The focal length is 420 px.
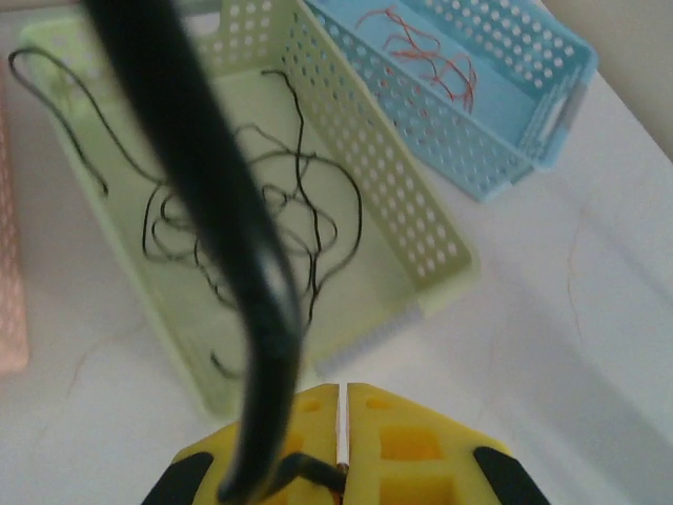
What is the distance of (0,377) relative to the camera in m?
0.256

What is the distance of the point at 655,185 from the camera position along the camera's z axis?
0.519 meters

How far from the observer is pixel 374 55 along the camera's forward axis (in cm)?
34.8

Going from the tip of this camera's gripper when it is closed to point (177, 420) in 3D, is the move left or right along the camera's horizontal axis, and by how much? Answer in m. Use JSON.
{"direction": "left", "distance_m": 0.109}

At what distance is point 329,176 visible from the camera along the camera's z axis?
37.8 cm

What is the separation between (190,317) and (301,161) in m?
0.167

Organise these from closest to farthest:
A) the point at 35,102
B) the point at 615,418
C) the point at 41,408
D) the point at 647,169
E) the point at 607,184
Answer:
the point at 41,408 → the point at 35,102 → the point at 615,418 → the point at 607,184 → the point at 647,169

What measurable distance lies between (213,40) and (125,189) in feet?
0.482

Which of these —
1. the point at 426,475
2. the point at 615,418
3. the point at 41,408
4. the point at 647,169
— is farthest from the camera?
the point at 647,169

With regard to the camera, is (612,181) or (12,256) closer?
(12,256)

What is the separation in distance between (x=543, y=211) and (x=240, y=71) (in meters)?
0.344

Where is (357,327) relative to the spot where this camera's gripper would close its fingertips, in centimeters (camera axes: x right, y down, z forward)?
(1.4, 2.6, 23.9)

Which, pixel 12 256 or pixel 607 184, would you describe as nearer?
pixel 12 256

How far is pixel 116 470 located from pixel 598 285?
18.01 inches

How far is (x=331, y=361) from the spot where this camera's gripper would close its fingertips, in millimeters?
145

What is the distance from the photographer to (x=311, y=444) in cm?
6.8

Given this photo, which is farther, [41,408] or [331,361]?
[41,408]

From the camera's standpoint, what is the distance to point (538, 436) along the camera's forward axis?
1.133ft

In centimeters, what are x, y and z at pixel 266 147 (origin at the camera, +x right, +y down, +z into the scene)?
(-6.3, -9.3, 37.0)

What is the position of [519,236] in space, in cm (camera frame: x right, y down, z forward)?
(18.7, -1.6, 42.2)

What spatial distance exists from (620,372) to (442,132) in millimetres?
288

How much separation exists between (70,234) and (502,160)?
35.2cm

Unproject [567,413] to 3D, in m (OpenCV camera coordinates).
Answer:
(0.203, 0.143, 0.361)

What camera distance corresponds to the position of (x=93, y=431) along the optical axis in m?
0.260

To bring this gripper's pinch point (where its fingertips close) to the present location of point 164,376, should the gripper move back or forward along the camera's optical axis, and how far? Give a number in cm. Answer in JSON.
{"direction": "forward", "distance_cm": 18.9}

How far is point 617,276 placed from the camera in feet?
1.445

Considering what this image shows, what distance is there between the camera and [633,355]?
0.406 metres
